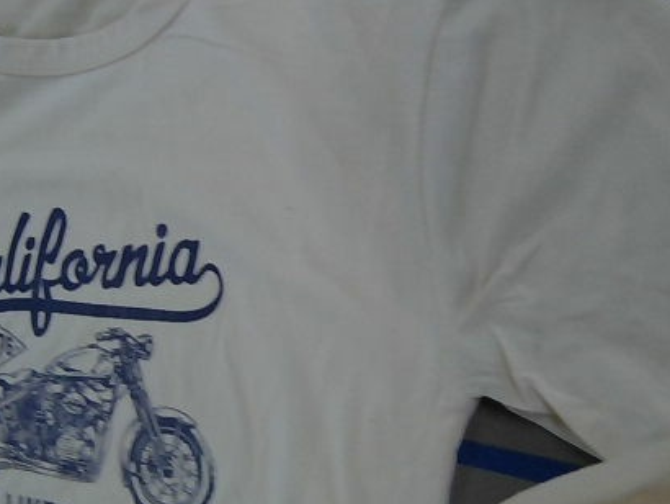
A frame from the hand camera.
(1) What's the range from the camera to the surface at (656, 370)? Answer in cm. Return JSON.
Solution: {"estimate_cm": 27.5}
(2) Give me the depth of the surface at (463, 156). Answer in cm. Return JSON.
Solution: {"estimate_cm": 29.7}
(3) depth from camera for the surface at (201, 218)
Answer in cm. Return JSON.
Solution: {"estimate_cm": 33.2}
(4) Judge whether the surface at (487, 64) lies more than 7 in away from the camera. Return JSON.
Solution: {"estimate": true}
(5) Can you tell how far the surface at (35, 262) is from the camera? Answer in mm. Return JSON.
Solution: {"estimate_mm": 373}
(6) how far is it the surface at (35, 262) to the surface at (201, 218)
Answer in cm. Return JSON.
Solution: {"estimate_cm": 10.3}
